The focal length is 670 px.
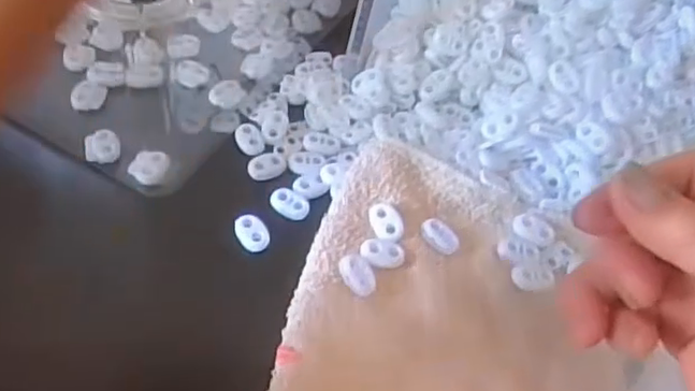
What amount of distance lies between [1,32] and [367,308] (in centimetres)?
21.8

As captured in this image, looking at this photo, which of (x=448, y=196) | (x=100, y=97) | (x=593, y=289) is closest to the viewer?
(x=593, y=289)

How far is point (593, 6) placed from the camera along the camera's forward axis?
42.3 centimetres

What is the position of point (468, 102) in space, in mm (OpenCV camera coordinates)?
(74, -57, 420)

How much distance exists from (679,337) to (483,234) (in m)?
0.113

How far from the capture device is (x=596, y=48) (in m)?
0.432

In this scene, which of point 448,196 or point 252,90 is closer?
point 448,196

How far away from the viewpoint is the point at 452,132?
0.408 m

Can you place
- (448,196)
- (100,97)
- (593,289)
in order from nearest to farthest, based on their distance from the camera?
(593,289) → (448,196) → (100,97)

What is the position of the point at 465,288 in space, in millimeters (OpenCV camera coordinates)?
(60, 47, 347)

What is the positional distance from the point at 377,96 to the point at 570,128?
0.112m

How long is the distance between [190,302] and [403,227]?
0.442ft

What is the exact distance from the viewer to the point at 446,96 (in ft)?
1.381

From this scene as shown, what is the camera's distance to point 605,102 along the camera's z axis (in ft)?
1.332

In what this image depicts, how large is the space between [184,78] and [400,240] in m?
0.174

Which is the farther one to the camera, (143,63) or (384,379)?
(143,63)

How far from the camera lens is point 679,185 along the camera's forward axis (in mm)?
249

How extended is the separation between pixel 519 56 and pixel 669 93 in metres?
0.089

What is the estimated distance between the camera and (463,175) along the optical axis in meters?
0.374

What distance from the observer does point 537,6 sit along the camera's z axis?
435 mm

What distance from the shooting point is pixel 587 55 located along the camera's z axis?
427mm

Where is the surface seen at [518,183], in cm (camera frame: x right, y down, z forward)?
(9.4, -0.7, 38.0)

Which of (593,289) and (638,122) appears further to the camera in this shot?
(638,122)
